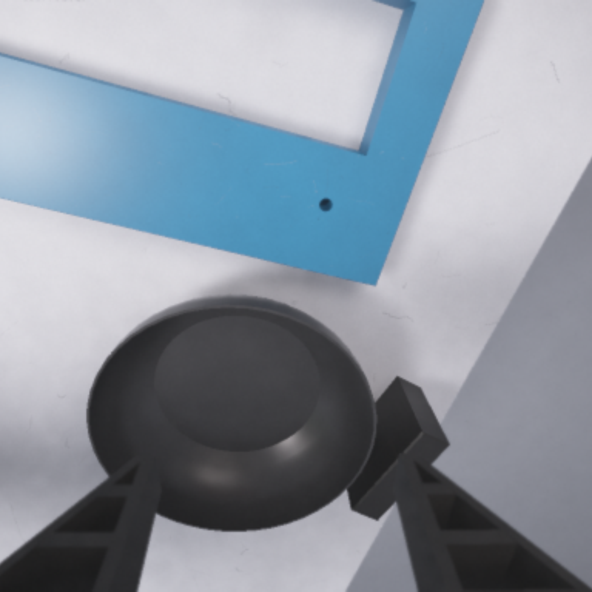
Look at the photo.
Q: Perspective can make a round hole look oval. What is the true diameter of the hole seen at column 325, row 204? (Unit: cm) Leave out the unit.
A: 0.5
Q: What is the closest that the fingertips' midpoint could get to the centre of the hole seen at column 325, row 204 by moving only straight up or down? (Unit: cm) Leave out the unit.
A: 4.2
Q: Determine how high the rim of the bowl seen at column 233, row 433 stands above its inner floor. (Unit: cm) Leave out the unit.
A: 3.2
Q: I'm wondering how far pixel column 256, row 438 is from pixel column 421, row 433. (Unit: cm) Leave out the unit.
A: 8.8
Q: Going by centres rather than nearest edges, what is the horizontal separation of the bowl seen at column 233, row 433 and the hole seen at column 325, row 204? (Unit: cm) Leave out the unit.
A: 10.3
